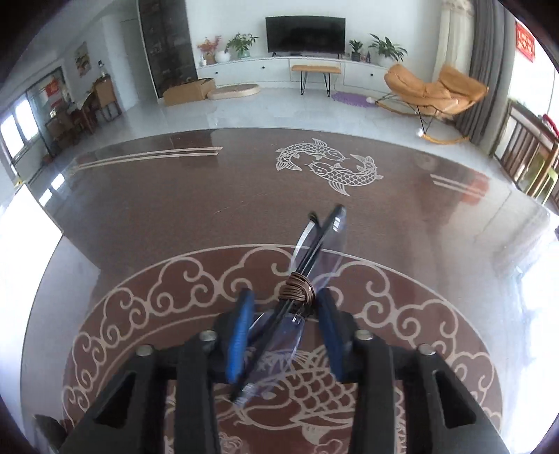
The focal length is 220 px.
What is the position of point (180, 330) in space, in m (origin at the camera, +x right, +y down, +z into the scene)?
(-0.069, 0.061, 0.124)

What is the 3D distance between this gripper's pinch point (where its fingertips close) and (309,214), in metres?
0.074

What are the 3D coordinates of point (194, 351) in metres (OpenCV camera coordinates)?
(-0.032, 0.041, 0.067)

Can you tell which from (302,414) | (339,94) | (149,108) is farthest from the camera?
(149,108)

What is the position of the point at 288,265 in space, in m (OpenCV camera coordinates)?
(0.004, 0.018, 0.151)

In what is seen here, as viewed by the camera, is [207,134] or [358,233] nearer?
[358,233]

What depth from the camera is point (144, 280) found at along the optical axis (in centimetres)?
14.7

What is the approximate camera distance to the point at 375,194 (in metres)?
0.192

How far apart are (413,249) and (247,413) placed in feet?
0.549

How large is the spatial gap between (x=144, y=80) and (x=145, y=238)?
14.051 feet

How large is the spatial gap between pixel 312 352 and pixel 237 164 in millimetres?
203

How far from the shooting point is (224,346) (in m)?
0.074

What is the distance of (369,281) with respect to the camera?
0.458 ft

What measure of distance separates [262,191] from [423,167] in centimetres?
20.6

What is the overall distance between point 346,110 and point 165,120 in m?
1.804

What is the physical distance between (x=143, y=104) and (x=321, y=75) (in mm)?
3049

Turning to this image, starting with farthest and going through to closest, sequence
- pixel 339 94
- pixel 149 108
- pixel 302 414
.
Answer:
pixel 149 108
pixel 339 94
pixel 302 414

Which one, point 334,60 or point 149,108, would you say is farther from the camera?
point 149,108

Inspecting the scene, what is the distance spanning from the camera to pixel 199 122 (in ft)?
5.174

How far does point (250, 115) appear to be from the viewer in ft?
5.068

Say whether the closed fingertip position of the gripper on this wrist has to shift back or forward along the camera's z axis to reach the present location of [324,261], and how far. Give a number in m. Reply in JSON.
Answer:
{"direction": "forward", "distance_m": 0.022}

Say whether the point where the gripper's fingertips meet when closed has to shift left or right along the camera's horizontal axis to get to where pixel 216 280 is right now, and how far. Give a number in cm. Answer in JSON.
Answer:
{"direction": "left", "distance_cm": 4.8}

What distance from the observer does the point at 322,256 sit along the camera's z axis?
153 millimetres

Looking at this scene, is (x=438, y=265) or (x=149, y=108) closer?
(x=438, y=265)

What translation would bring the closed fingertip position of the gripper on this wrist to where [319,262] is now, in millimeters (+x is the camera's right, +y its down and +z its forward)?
(24, -20, 21)

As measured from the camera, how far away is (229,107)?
5.642ft

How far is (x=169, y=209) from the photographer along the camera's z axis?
0.193 m
